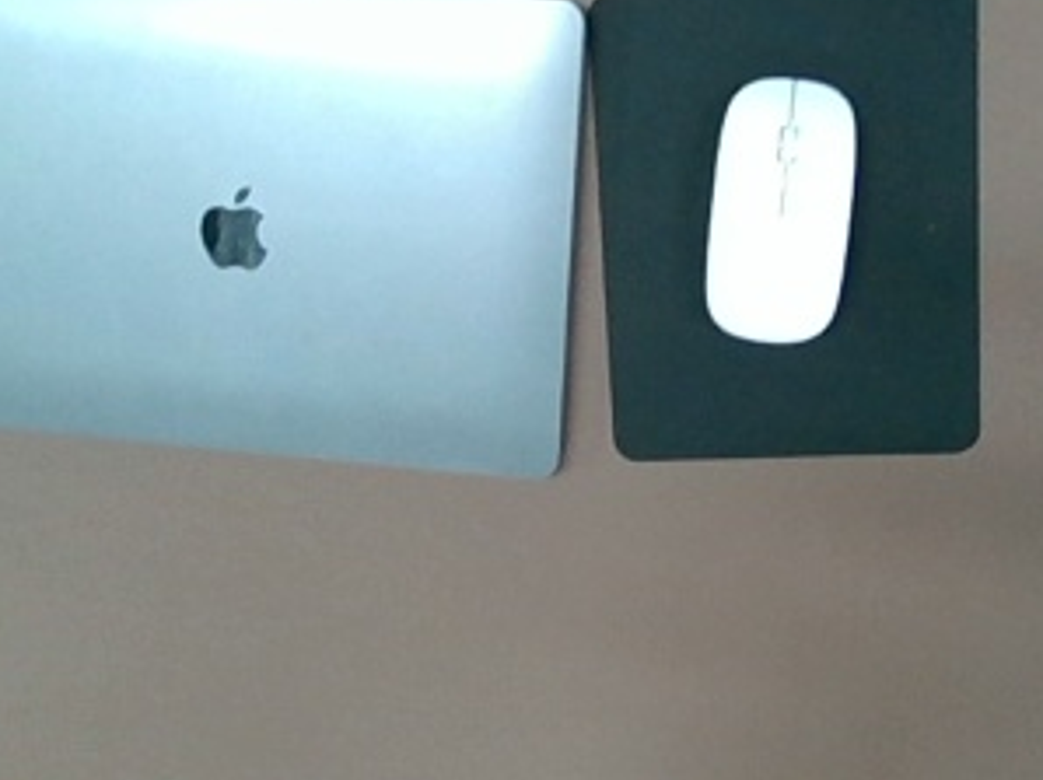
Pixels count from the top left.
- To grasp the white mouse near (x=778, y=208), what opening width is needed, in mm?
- The real-world width of the white mouse near (x=778, y=208) is close to 59 millimetres.
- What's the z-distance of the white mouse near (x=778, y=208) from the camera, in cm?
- From the lens, the white mouse near (x=778, y=208) is about 57.3 centimetres away.
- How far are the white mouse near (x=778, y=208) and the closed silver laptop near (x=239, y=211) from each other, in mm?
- Straight-line distance, the white mouse near (x=778, y=208) to the closed silver laptop near (x=239, y=211): 237 millimetres.
